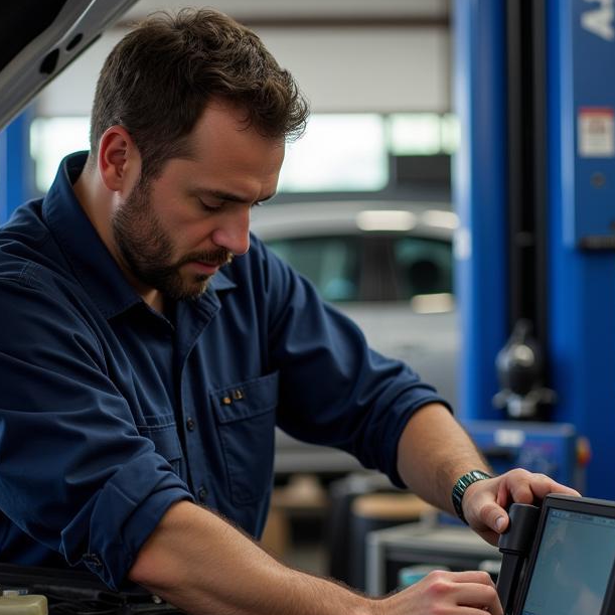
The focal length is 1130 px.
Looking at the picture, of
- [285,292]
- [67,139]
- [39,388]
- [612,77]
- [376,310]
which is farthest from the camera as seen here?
[67,139]

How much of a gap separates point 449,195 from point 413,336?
6.12 meters

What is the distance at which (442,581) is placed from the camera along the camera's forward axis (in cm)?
118

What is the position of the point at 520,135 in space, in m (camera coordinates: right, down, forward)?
(0.66, -0.53, 3.58)

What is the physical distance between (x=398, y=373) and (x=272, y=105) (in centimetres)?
58

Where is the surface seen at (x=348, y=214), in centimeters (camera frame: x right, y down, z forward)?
(22, -49, 601)

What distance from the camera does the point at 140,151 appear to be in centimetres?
153

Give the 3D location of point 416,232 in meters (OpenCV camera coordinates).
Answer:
(0.58, -0.40, 6.08)

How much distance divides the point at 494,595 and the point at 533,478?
0.25 m

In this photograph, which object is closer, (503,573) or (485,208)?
(503,573)

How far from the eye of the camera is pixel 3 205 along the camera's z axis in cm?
478

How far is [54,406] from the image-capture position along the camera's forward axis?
128 centimetres

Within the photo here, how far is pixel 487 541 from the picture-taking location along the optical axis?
1469mm

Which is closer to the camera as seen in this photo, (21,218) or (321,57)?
(21,218)

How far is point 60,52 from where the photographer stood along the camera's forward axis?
1.50 meters

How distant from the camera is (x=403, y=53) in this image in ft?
37.7

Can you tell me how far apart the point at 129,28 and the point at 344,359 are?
2.05ft

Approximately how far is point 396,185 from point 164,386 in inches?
379

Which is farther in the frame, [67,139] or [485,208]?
[67,139]

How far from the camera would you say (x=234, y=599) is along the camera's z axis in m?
1.20

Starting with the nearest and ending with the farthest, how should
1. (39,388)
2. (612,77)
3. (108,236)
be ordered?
(39,388), (108,236), (612,77)

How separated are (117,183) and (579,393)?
6.91 feet

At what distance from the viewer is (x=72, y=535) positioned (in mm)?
1216
